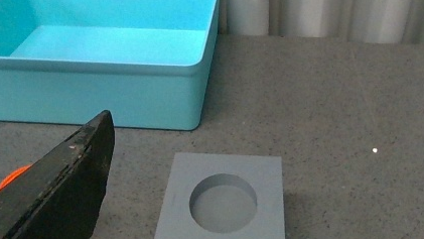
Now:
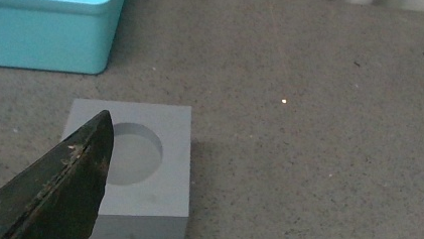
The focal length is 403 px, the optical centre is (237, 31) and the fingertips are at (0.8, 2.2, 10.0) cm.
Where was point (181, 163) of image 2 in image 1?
[275, 212]
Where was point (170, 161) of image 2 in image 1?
[265, 211]
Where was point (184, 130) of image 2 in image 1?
[276, 180]
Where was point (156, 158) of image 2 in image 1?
[251, 208]
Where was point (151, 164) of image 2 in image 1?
[247, 213]
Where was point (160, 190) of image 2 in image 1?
[257, 238]
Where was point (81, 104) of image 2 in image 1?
[179, 158]
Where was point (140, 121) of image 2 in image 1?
[234, 172]
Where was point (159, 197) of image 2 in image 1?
out of view
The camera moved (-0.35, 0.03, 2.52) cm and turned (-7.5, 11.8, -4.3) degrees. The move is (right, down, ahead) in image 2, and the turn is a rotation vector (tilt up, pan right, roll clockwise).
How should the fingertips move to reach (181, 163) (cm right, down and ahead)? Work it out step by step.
Same point in image 1: (275, 212)
Lens distortion: small
With the camera's turn undone = (275, 212) rotated by (7.5, -11.8, 4.3) degrees = (181, 152)
Disparity in y = 152 - 163 = -11 px
Pixels from centre = 152 - 31 = 121 px
Depth = (focal length * move down - pixels from centre * move ahead) / disparity = (403 * 0.03 - 121 * 2.52) / (-11) = (12.09 - 304.92) / (-11) = -292.83 / (-11) = 26.6 cm
Right of the camera = (x - centre x) * depth / focal length = (181 - 237) * 26.6 / 403 = -3.7 cm
Down from the camera = (y - centre y) * depth / focal length = (163 - 31) * 26.6 / 403 = 8.7 cm
Offset = (right, down, depth) - fingertips = (-3.7, 8.7, 26.6) - (0.8, 2.2, 10.0) = (-4.5, 6.5, 16.6) cm
Is that point where the fingertips would close? no
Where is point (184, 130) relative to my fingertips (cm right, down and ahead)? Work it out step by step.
Same point in image 1: (276, 180)
Lens distortion: small
With the camera's turn undone = (276, 180) rotated by (7.5, -11.8, 4.3) degrees = (184, 122)
Disparity in y = 122 - 130 = -8 px, too small to triangulate
Depth ≈ 29.4 cm
Right of the camera = (x - centre x) * depth / focal length = (184 - 237) * 29.4 / 403 = -3.9 cm
Down from the camera = (y - centre y) * depth / focal length = (130 - 31) * 29.4 / 403 = 7.2 cm
Offset = (right, down, depth) - fingertips = (-3.9, 7.2, 29.4) - (0.8, 2.2, 10.0) = (-4.7, 5.0, 19.4) cm
Is that point where the fingertips would close? no
